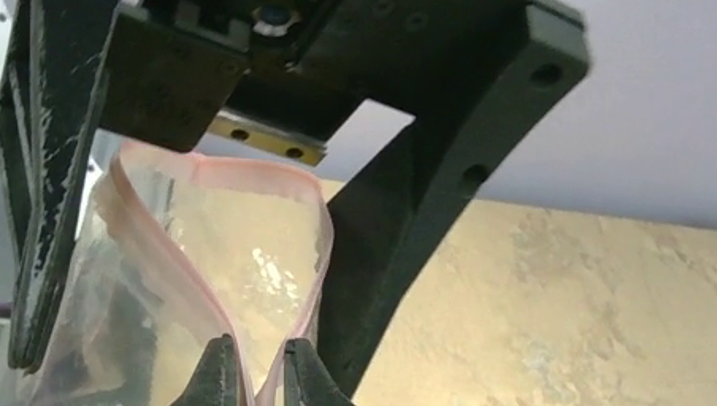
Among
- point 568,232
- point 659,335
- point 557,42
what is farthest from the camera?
point 568,232

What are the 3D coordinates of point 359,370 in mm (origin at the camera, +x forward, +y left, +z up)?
(194, 0, -47)

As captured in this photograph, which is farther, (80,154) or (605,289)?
(605,289)

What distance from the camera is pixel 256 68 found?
0.192 metres

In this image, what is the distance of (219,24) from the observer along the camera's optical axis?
17.8 centimetres

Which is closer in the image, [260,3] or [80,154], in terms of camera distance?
[80,154]

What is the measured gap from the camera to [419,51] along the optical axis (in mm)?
182

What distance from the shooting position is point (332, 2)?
0.562ft

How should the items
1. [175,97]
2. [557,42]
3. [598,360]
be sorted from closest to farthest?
1. [557,42]
2. [175,97]
3. [598,360]

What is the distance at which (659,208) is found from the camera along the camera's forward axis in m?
0.916

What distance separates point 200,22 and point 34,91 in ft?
0.158

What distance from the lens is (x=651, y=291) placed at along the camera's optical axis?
0.790 metres

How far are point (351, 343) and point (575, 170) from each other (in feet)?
2.359

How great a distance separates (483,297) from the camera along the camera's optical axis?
28.07 inches

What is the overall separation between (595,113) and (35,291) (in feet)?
2.428

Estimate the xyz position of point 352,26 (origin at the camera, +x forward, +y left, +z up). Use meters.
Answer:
(0.174, 0.002, 0.044)

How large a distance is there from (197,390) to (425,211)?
100 millimetres

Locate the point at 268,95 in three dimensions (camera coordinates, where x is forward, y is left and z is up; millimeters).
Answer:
(204, 27, 32)

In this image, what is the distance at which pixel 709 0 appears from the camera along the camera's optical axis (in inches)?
28.30

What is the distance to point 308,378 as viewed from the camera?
10.3 centimetres

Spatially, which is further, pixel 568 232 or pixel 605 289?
pixel 568 232

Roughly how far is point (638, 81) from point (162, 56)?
2.289 feet
